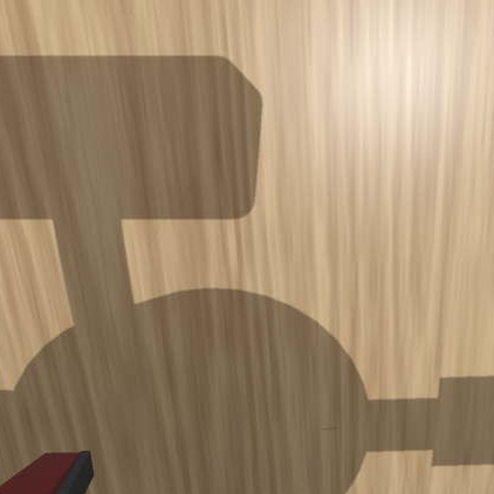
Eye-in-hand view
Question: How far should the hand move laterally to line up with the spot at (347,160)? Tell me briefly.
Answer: I'd say 0.4 cm right.

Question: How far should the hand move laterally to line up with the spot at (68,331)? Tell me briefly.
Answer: I'd say 6.4 cm left.

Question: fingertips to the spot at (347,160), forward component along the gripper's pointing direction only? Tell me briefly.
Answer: Still 2.4 cm.

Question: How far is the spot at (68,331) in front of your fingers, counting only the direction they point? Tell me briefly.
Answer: About 2.4 cm, forward only.

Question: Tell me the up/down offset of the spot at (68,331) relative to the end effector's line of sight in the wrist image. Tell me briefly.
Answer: You need 1.8 cm up.

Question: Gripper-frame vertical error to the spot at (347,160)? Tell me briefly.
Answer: Offset is 6.1 cm up.

